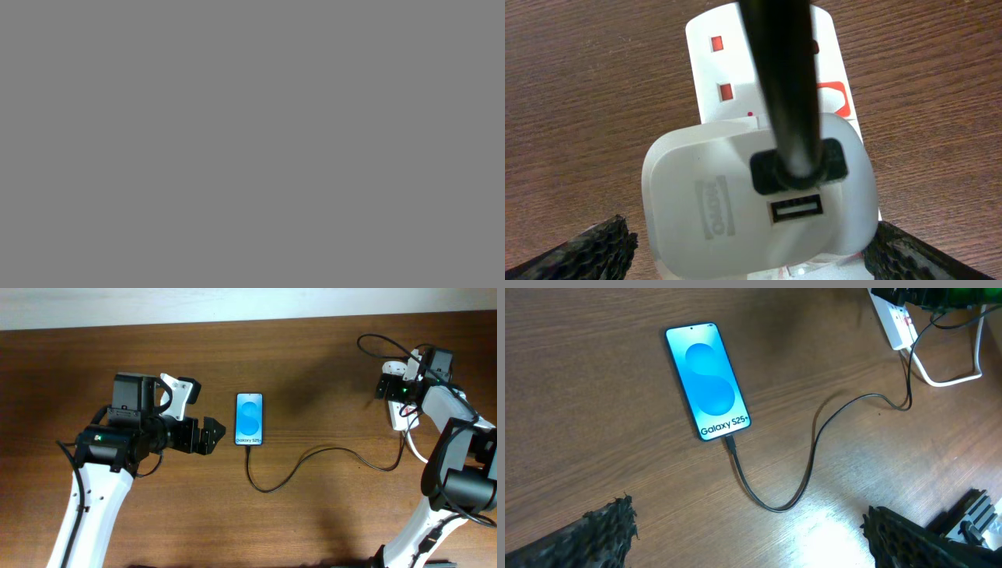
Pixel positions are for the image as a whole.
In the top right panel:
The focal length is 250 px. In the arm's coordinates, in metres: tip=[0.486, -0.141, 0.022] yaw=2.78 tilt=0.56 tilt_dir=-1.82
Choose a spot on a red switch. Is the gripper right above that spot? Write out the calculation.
Red switch: pixel (726, 92)
Spot straight below the gripper: (750, 231)
Gap right in the image: about -0.011 m
Gap up in the image: about 0.057 m
Image right, in the arm's axes = (cos(yaw), sin(yaw)) = (cos(2.78), sin(2.78)) = (-0.935, 0.354)
Image up, in the arm's axes = (-sin(yaw), cos(yaw)) = (-0.354, -0.935)
Move = gap right * image right + gap up * image up = -0.011 * (-0.935, 0.354) + 0.057 * (-0.354, -0.935) = (-0.010, -0.057) m
Target = tip + move = (0.486, -0.141) + (-0.010, -0.057) = (0.476, -0.198) m
Length of the move = sqrt((-0.010)^2 + (-0.057)^2) = 0.058 m
Lined up (within 0.02 m)? 0.058 >= 0.02, so no
